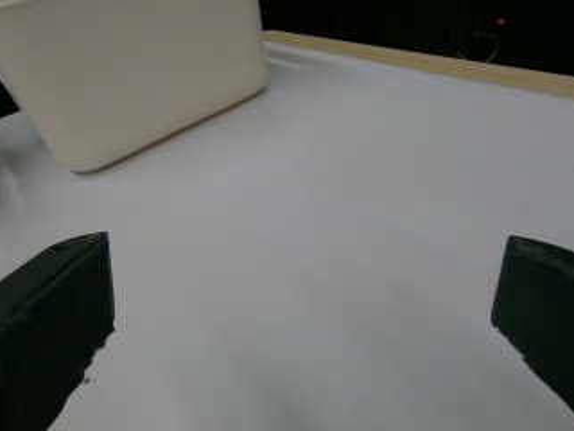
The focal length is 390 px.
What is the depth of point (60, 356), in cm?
6.7
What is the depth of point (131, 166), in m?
0.364
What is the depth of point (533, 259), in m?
0.073
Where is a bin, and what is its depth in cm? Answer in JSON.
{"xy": [117, 69], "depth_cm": 32.7}
